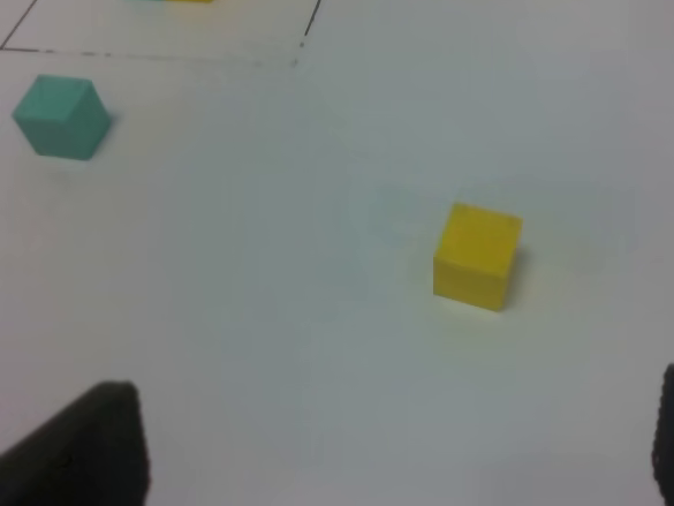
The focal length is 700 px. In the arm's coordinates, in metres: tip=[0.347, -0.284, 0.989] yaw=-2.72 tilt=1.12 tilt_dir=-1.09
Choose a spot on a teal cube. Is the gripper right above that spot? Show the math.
Teal cube: pixel (62, 119)
Spot straight below the gripper: below the picture
Error right in the picture ≈ -0.210 m
Error up in the picture ≈ 0.299 m
Picture right, in the arm's axes = (cos(yaw), sin(yaw)) = (cos(-2.72), sin(-2.72)) = (-0.912, -0.409)
Picture up, in the arm's axes = (-sin(yaw), cos(yaw)) = (0.409, -0.912)
Move = error right · picture right + error up · picture up = -0.210 · (-0.912, -0.409) + 0.299 · (0.409, -0.912) = (0.314, -0.187) m
Target = tip + move = (0.347, -0.284) + (0.314, -0.187) = (0.661, -0.471) m
Length of the move = √(0.314² + (-0.187)²) = 0.365 m
Lined up (within 0.02 m)? 0.365 ≥ 0.02, so no
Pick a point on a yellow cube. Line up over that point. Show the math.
Yellow cube: pixel (475, 255)
Spot straight below the gripper: below the picture
Error right in the picture ≈ 0.041 m
Error up in the picture ≈ 0.178 m
Picture right, in the arm's axes = (cos(yaw), sin(yaw)) = (cos(-2.72), sin(-2.72)) = (-0.912, -0.409)
Picture up, in the arm's axes = (-sin(yaw), cos(yaw)) = (0.409, -0.912)
Move = error right · picture right + error up · picture up = 0.041 · (-0.912, -0.409) + 0.178 · (0.409, -0.912) = (0.035, -0.179) m
Target = tip + move = (0.347, -0.284) + (0.035, -0.179) = (0.382, -0.463) m
Length of the move = √(0.035² + (-0.179)²) = 0.182 m
Lined up to begin with (within 0.02 m)? 0.182 ≥ 0.02, so no
